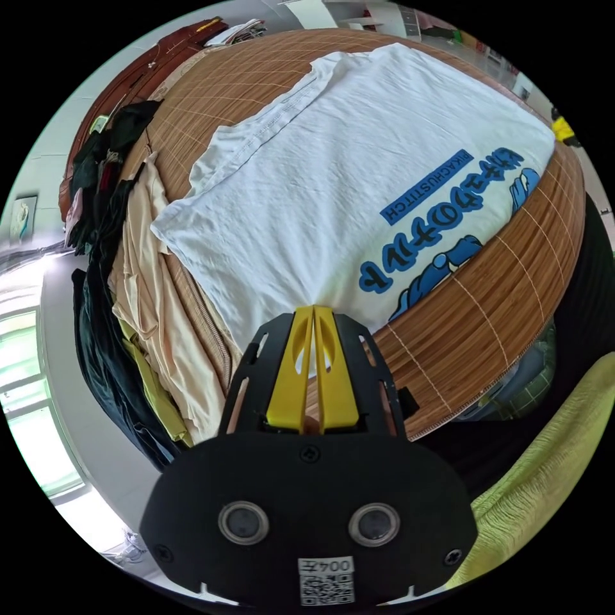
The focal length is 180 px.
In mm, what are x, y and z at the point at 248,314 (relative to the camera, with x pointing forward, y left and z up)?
(206, 73, -1)

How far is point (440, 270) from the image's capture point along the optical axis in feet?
0.392

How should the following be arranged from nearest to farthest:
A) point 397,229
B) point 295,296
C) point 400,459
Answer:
point 400,459
point 397,229
point 295,296

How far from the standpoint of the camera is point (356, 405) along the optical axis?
6.6 cm

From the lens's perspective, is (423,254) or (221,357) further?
(221,357)

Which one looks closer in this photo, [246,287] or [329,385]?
[329,385]

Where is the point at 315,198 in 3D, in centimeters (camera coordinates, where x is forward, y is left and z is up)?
(17.6, -0.5, 12.6)

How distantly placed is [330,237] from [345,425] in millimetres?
165

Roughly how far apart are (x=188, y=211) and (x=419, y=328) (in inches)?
13.98

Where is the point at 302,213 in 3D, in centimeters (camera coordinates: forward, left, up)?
(18.2, 0.9, 11.1)

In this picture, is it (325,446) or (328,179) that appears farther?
(328,179)

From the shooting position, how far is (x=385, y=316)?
144 mm

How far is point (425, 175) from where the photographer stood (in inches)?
5.13

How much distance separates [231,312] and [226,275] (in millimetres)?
50

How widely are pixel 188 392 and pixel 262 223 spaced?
302 mm

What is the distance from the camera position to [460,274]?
11.9 cm

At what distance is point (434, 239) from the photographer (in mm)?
127

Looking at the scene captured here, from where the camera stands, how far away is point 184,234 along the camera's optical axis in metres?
0.227

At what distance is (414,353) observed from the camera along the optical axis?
0.448 feet

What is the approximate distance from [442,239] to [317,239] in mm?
121

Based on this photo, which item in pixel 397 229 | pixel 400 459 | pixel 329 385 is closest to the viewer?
pixel 400 459

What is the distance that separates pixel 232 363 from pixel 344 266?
0.202 m

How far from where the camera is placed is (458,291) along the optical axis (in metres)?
0.120
